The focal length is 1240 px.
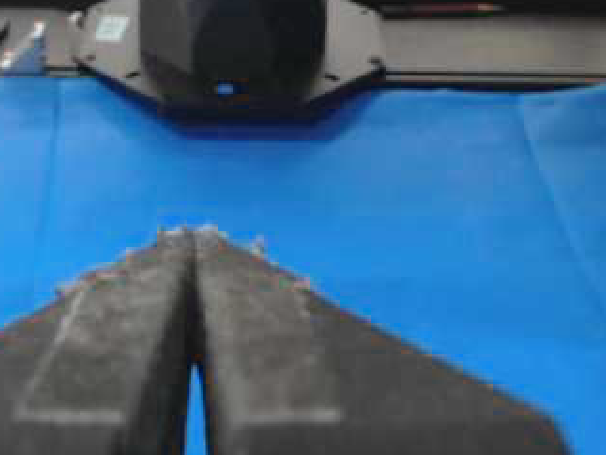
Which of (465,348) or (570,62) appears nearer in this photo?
(465,348)

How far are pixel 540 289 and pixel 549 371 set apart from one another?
63 mm

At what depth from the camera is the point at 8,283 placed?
60.8cm

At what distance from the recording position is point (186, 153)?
2.375 ft

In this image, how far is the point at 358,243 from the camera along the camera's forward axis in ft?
2.152

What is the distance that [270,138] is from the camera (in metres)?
0.744

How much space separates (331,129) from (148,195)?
0.133 metres

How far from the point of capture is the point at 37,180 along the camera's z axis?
0.690 meters

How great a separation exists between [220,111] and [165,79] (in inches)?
1.70

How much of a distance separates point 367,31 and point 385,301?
257 mm

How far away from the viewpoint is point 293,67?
2.470 feet

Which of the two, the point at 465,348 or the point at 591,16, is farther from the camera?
the point at 591,16

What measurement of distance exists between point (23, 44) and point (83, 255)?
227mm

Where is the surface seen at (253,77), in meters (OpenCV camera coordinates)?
(-0.030, -0.090, 0.744)

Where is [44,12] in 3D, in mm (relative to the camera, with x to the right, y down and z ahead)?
(-185, -155, 882)

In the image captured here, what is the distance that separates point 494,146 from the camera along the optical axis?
750mm

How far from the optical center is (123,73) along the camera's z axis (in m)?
0.758

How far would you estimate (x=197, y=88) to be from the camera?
2.429 ft

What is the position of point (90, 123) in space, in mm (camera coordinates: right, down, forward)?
(-129, -63, 749)

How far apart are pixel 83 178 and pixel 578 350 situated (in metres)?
0.285
